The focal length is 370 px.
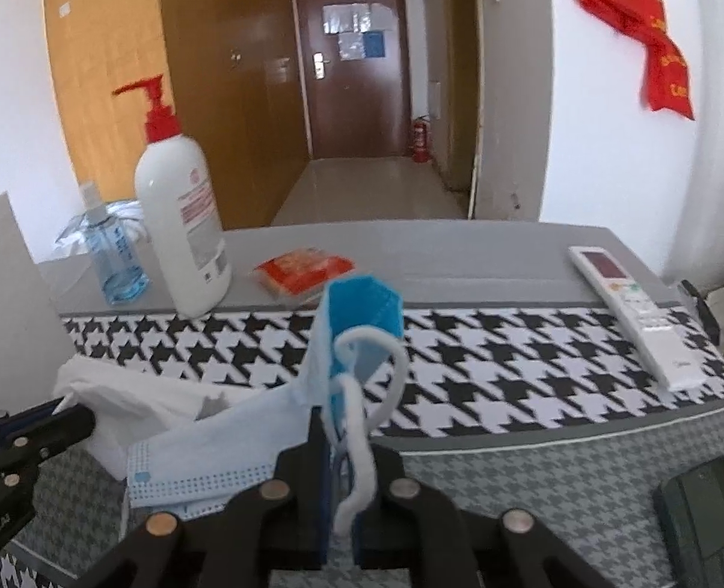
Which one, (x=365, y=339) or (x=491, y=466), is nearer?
(x=365, y=339)

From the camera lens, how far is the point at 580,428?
183mm

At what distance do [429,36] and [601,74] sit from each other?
7.966 feet

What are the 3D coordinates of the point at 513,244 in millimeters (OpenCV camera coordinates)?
(163, -55, 370)

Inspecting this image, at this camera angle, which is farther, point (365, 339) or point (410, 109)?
point (410, 109)

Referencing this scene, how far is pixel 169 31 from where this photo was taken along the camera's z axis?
0.94m

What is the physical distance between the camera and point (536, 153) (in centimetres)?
113.9

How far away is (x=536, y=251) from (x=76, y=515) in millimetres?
449

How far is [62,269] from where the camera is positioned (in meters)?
0.40

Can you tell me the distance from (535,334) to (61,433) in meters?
0.30

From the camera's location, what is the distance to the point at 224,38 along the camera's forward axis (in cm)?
140.4

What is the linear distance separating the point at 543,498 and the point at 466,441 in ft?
0.18

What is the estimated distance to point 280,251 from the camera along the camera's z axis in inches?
14.71

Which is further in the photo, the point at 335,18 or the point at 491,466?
the point at 335,18

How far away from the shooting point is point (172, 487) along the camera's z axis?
12.1 cm

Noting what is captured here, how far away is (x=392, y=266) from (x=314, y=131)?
11.637ft

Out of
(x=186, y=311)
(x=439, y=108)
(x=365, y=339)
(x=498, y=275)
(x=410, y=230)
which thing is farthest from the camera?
(x=439, y=108)

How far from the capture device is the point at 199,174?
0.26m

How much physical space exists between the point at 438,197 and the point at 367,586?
2671 millimetres

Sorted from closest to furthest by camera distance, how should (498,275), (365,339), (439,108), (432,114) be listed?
(365,339) < (498,275) < (439,108) < (432,114)

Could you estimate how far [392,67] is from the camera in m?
3.07

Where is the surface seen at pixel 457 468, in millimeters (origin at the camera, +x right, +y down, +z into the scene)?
(51, 89, 172)

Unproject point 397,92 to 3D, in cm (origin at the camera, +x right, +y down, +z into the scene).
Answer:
(37.4, -197.6, 321.4)
